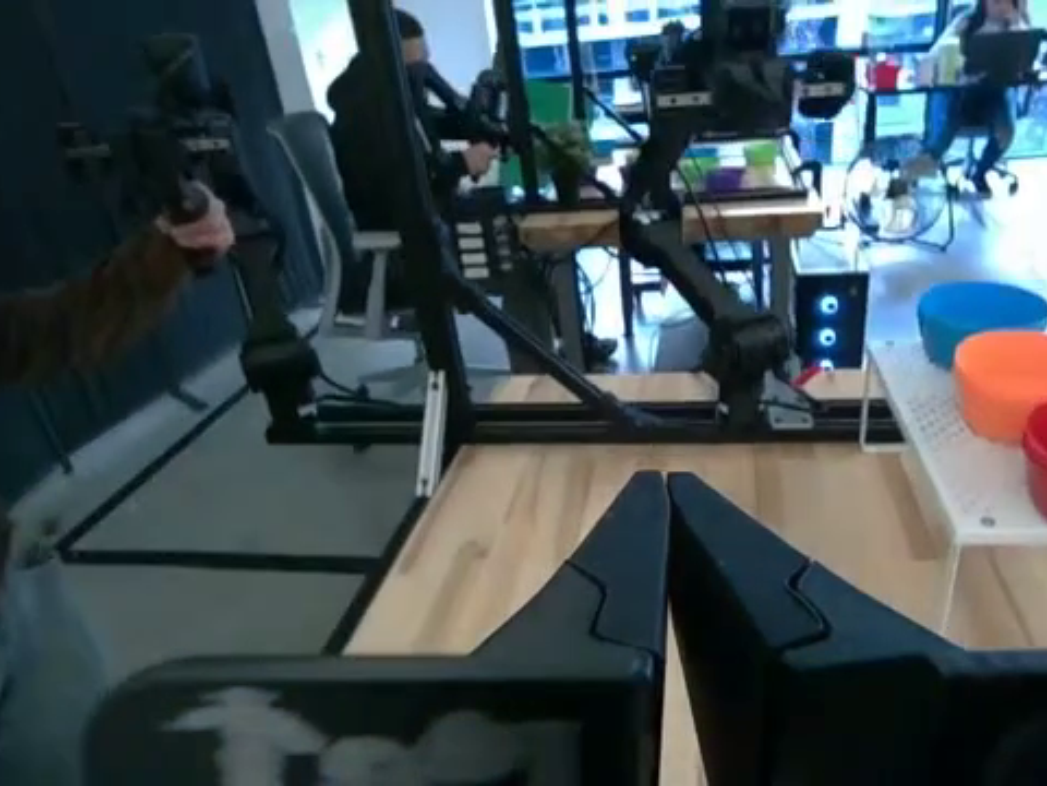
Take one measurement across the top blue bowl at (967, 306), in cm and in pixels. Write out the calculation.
Actual span ~ 12.0 cm
Opposite edges: (921, 336), (1028, 292)
Span in pixels = sqrt((1028 - 921)**2 + (336 - 292)**2) = 116 px
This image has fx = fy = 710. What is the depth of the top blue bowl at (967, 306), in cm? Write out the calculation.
Depth = focal length * actual span / span in pixels = 710 * 12.0 / 116 = 73.4 cm
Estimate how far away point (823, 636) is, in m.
0.061
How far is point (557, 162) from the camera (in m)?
1.969
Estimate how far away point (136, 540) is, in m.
2.205
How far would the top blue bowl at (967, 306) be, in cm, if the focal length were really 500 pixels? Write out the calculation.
Depth = focal length * actual span / span in pixels = 500 * 12.0 / 116 = 51.7 cm
